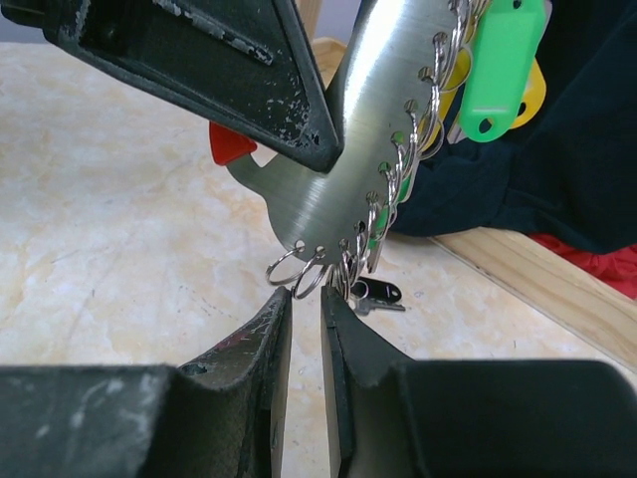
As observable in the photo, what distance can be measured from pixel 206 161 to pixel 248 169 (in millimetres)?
276

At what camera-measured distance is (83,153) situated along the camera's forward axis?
366 mm

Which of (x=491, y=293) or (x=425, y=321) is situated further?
(x=491, y=293)

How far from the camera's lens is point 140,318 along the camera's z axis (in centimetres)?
26.7

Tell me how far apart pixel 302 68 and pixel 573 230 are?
0.331m

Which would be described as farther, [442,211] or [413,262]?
[413,262]

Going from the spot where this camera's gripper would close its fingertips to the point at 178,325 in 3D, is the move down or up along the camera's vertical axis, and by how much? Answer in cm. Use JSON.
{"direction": "down", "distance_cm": 3.8}

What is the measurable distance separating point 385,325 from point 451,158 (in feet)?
0.531

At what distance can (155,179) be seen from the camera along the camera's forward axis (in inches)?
14.40

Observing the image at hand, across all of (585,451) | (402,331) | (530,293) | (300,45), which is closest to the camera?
(585,451)

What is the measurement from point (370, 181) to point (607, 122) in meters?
0.276

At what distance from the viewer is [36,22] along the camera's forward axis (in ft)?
0.345

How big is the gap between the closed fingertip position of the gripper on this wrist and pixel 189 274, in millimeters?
181

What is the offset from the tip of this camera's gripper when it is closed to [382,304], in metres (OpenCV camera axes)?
(0.057, 0.032, 0.177)

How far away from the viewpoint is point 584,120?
305 millimetres

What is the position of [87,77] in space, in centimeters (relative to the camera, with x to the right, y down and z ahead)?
(-27.5, -19.6, 45.8)

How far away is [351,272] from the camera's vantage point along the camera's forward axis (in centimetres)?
13.5

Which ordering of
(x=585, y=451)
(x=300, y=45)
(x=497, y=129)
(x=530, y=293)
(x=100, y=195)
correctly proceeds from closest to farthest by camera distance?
(x=585, y=451) → (x=300, y=45) → (x=497, y=129) → (x=100, y=195) → (x=530, y=293)

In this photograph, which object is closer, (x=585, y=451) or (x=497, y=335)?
(x=585, y=451)

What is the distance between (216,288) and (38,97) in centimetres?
31.0

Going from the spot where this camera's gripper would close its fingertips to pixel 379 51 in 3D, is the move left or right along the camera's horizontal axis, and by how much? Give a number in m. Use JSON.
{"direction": "right", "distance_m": 0.023}

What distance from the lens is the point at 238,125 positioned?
0.122m

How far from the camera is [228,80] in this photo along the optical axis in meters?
0.118

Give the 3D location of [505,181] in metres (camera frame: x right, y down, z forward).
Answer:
(0.172, -0.056, 0.358)

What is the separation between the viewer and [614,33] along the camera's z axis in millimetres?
279

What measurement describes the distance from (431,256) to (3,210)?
1.211ft

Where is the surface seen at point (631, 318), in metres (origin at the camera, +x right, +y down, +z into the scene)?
(0.263, 0.064, 0.323)
